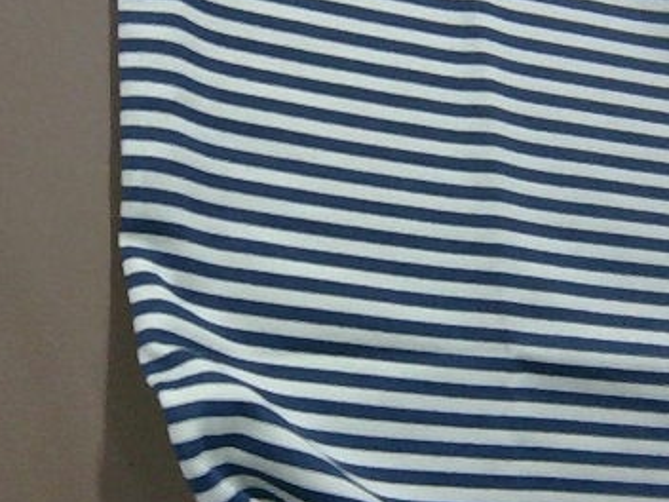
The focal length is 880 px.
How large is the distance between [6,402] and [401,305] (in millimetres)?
84

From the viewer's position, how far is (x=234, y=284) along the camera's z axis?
0.597ft

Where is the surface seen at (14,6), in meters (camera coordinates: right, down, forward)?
(-0.066, -0.051, 0.176)

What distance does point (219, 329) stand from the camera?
18.0 cm

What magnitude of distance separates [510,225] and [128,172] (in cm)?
8.7

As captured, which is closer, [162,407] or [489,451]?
[162,407]

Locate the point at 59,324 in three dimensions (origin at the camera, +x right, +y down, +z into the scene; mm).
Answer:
(-54, 15, 171)

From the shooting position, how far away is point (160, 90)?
18.1 centimetres

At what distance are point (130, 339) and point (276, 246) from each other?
0.119 feet

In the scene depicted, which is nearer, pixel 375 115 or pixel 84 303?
pixel 84 303

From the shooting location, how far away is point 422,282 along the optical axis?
0.646ft

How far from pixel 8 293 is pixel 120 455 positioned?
39 millimetres

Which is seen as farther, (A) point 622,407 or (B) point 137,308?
(A) point 622,407

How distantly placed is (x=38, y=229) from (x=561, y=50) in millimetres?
131

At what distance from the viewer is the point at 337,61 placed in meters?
0.198

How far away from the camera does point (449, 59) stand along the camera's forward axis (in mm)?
208

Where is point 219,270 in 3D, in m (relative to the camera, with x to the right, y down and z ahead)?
(-0.024, 0.004, 0.181)

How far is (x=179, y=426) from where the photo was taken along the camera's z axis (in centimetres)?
16.5

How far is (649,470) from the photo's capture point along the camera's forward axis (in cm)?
20.7

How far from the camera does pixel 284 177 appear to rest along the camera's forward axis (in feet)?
0.625

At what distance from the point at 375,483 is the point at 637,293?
0.255 ft

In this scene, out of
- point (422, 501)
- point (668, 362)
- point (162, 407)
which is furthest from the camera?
point (668, 362)

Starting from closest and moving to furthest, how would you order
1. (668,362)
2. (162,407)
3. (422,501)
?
(162,407) → (422,501) → (668,362)
